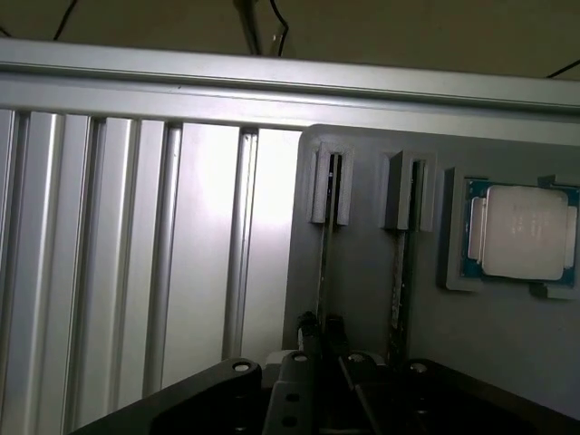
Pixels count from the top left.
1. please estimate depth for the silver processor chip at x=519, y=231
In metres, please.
0.160 meters
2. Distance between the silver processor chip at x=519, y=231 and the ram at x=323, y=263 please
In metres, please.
0.090 meters
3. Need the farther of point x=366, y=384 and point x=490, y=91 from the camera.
point x=490, y=91
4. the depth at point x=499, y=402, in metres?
0.079 meters
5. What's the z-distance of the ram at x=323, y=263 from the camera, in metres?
0.167 meters
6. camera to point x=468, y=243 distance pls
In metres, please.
0.162 meters
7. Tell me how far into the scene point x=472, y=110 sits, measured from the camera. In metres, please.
0.186 meters
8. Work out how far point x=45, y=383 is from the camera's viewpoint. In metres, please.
0.181 meters
